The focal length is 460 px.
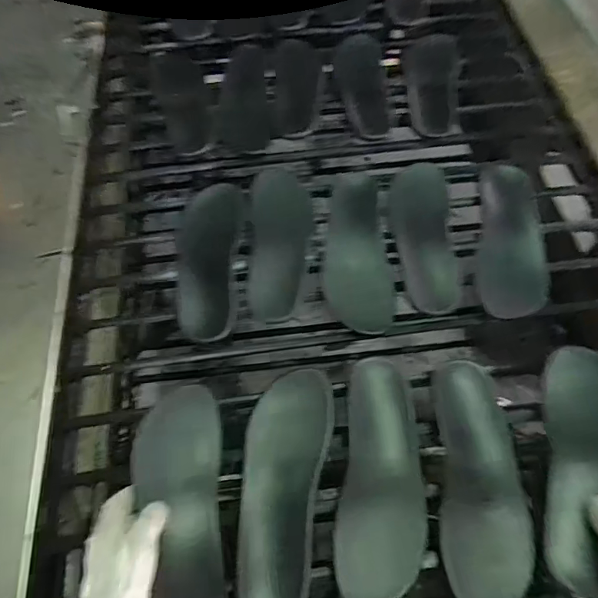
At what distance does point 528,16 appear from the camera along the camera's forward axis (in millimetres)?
840

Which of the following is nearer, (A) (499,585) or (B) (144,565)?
(B) (144,565)

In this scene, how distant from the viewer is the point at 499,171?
66.8 cm

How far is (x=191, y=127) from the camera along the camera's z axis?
763 mm

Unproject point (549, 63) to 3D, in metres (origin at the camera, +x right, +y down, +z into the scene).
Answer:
(0.430, -0.404, 0.781)

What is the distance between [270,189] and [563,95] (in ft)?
1.64

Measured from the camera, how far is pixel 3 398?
0.53 metres

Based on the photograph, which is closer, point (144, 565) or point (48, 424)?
point (144, 565)

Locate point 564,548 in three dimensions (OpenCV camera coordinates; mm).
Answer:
(259, 243, 444)

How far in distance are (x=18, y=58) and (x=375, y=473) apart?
88.1 centimetres

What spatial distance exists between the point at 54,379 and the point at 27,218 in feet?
0.84

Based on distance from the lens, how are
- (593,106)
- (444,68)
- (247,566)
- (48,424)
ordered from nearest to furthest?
(247,566) → (48,424) → (593,106) → (444,68)

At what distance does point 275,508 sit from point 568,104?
748 mm

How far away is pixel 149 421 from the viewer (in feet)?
1.67

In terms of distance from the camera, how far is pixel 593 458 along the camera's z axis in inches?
18.17

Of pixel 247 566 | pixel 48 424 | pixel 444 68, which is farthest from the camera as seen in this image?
pixel 444 68

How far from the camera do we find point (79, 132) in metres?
0.75

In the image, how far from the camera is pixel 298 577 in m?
0.45

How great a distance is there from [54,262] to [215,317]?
0.793 feet

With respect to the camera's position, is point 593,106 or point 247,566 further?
point 593,106

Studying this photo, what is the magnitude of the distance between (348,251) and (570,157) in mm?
451

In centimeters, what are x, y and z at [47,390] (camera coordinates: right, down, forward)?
(-29.7, 10.8, 53.7)

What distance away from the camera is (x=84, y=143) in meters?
0.73
